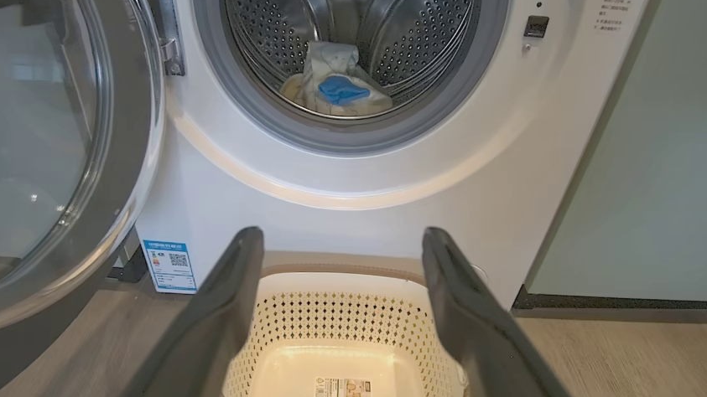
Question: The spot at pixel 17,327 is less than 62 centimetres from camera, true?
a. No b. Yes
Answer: b.

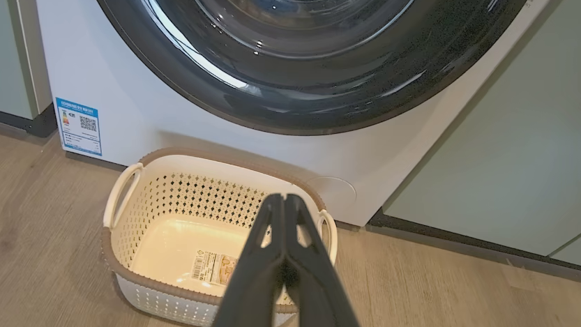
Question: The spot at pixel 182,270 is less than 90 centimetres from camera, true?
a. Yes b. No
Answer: a.

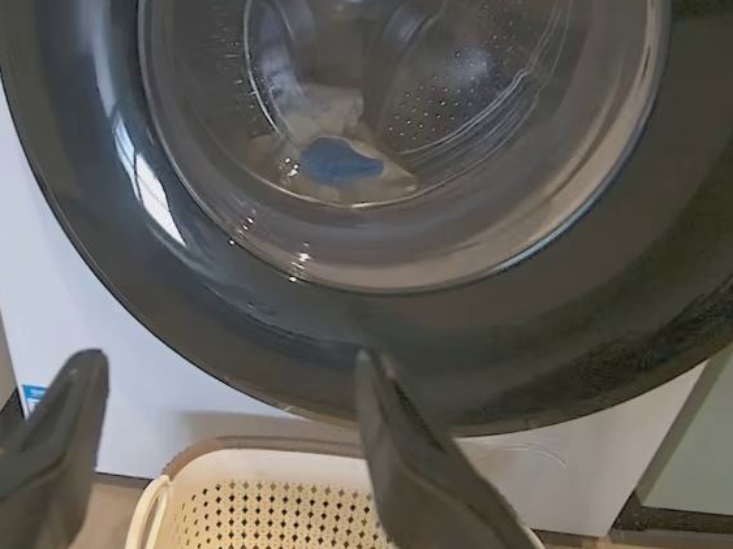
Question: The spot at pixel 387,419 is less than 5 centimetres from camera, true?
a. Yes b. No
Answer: b.

